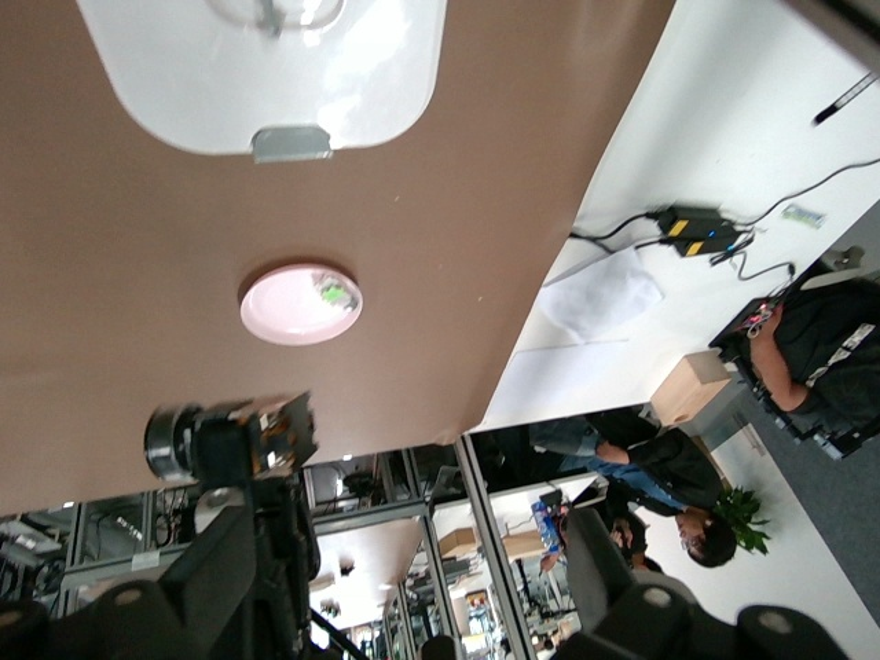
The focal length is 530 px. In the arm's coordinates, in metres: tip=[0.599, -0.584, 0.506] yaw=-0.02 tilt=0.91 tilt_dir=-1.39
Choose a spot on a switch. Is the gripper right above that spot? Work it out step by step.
Switch: at (282, 429)
Where the gripper would land: (293, 13)
Error right in the image: about -0.059 m
Error up in the image: about -0.113 m
Image right, in the arm's axes = (cos(yaw), sin(yaw)) = (cos(-0.02), sin(-0.02)) = (1.000, -0.020)
Image up, in the arm's axes = (-sin(yaw), cos(yaw)) = (0.020, 1.000)
Move = error right * image right + error up * image up = -0.059 * (1.000, -0.020) + (-0.113) * (0.020, 1.000) = (-0.061, -0.112) m
Goal = tip + move = (0.599, -0.584) + (-0.061, -0.112) = (0.538, -0.696) m
Length of the move = sqrt((-0.061)^2 + (-0.112)^2) = 0.128 m
Lined up (within 0.02 m)? 0.128 >= 0.02, so no
